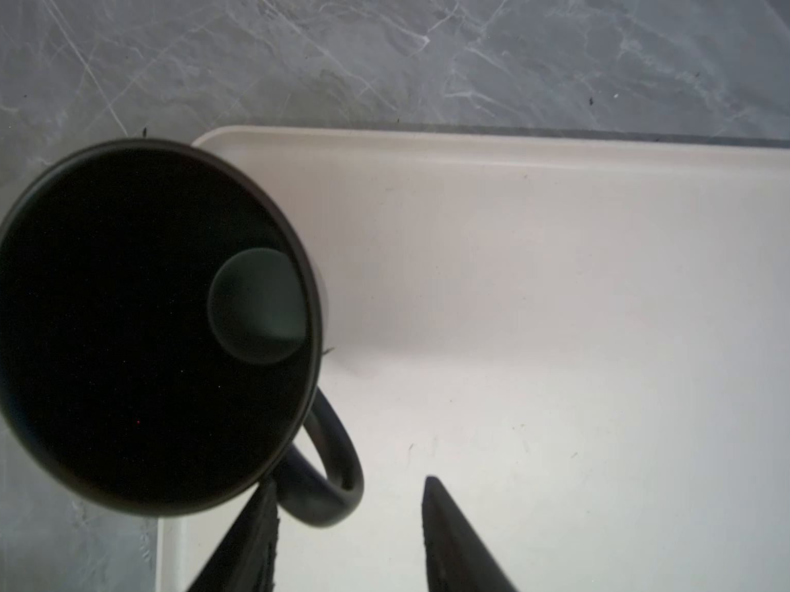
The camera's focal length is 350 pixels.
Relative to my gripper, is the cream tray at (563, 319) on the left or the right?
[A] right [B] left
[A]

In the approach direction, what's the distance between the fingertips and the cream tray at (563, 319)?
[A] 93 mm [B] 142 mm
[A]

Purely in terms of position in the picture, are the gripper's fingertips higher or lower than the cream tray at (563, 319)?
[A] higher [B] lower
[B]

